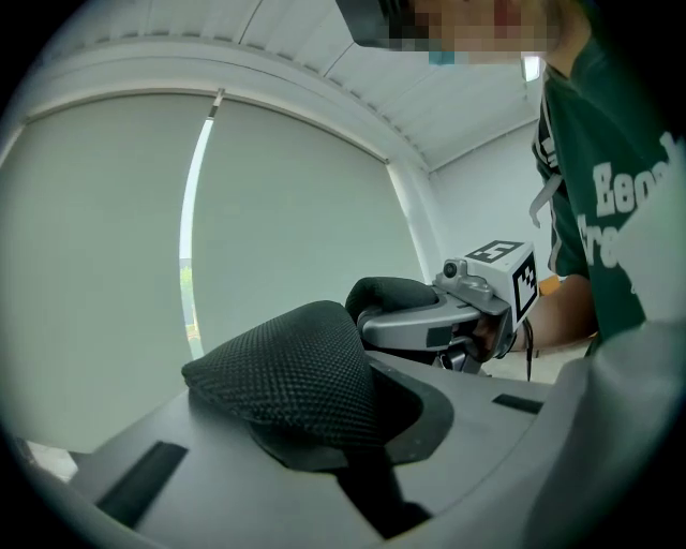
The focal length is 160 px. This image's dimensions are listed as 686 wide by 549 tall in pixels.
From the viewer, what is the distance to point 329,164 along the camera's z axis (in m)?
1.210

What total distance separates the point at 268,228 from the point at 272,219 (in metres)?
0.064

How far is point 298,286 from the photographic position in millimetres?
799

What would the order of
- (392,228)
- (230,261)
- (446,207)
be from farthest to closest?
(446,207), (392,228), (230,261)

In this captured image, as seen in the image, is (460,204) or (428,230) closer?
(428,230)

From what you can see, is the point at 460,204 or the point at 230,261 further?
the point at 460,204

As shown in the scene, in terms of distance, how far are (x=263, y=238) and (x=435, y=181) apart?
320.4cm

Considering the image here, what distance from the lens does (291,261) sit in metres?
0.807

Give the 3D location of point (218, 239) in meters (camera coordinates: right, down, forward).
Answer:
(-0.568, -0.131, 0.602)

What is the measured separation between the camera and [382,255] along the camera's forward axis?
1336 mm

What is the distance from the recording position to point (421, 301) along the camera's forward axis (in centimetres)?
15.5

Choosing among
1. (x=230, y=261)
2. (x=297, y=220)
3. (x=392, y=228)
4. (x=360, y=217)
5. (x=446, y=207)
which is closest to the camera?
(x=230, y=261)

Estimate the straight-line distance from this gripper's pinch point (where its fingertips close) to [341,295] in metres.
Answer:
0.853

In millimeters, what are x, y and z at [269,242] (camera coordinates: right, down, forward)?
(-383, -132, 757)

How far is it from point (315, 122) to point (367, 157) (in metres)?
0.729

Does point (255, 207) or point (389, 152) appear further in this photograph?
point (389, 152)

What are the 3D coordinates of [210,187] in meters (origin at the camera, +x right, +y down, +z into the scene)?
(-0.668, -0.405, 0.607)

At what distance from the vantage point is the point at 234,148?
28.00 inches

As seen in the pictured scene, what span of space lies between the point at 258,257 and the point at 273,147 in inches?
31.65

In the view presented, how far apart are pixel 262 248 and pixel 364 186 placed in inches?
46.43

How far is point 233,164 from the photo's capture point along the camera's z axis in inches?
27.41

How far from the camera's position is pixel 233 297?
594mm

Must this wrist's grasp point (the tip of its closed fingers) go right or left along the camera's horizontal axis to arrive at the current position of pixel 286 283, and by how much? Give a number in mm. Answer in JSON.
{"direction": "left", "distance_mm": 301}

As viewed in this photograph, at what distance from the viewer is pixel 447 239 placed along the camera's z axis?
6.969 feet

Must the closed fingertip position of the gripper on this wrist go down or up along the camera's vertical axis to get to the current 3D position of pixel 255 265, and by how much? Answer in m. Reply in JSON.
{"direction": "up", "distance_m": 0.071}

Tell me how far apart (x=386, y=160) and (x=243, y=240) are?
7.058 ft

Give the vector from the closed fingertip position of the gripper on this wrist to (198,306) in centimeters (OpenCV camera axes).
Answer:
(-59.0, 9.2, 39.0)
